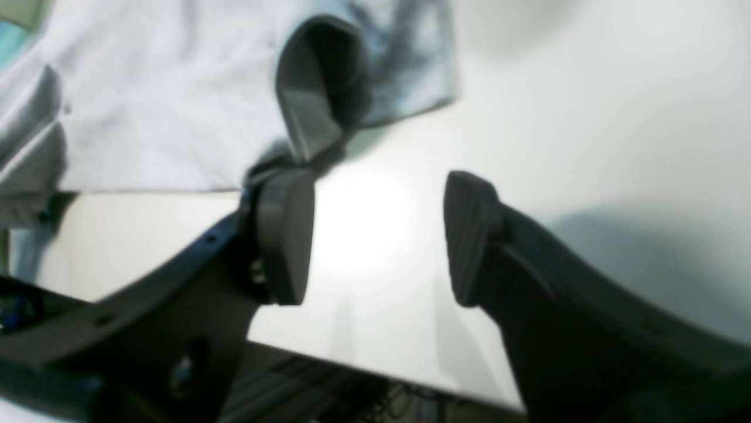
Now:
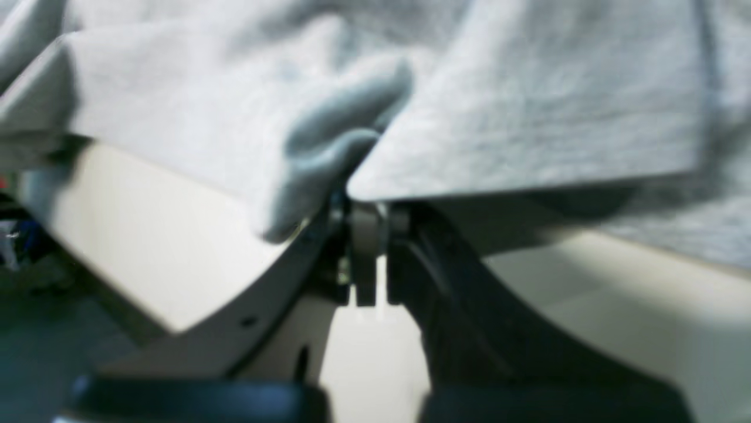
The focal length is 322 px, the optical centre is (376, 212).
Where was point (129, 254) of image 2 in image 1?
[90, 264]
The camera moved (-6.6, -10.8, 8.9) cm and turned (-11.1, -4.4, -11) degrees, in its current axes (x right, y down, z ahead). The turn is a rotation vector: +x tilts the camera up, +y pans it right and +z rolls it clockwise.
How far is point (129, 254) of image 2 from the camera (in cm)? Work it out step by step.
In image 1: (90, 264)
Lens distortion: small
Without the rotation = (90, 264) rotated by (11.1, 4.4, 11) degrees = (132, 150)
Parallax in y = 150 - 254 = -104 px
Pixels from centre = 150 - 212 = -62 px
Depth = (focal length * move down - pixels from centre * move ahead) / parallax = (322 * (-10.8) - (-62) * 8.9) / (-104) = (-3477.6 - (-551.8)) / (-104) = -2925.8 / (-104) = 28.1 cm
